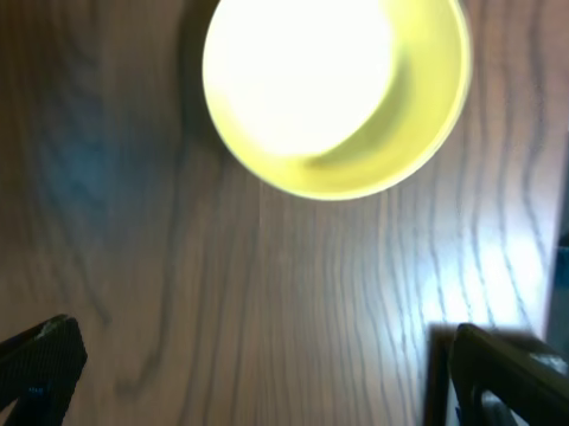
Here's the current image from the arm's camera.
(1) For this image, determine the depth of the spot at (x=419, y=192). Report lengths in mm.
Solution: roughly 223 mm
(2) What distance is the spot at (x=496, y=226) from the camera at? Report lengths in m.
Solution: roughly 0.225 m
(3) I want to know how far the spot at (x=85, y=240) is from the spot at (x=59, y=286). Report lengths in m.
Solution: roughly 0.037 m
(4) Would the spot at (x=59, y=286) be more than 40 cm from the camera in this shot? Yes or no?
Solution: no
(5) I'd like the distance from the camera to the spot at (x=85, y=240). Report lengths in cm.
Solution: roughly 23.3 cm
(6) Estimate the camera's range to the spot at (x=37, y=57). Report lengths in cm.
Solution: roughly 21.7 cm
